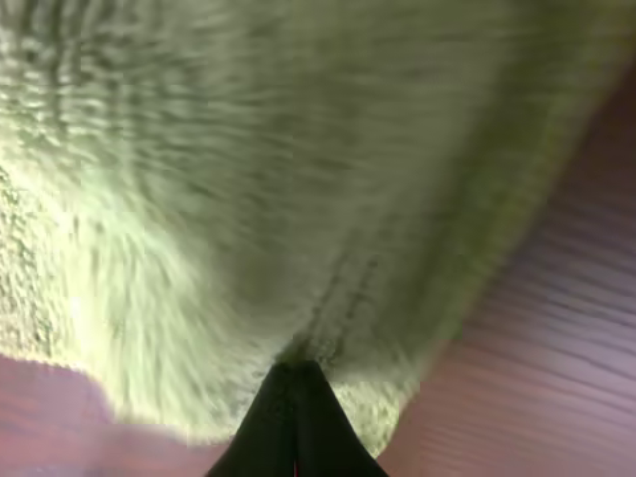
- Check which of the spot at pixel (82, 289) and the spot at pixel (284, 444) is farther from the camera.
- The spot at pixel (82, 289).
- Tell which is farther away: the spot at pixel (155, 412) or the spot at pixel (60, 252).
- The spot at pixel (155, 412).
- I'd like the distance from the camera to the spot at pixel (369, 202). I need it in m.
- 0.078 metres.
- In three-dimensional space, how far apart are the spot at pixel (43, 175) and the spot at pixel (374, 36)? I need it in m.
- 0.064 metres.
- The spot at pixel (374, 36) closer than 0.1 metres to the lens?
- Yes.
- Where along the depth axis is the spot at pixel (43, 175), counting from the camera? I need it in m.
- 0.077 metres.
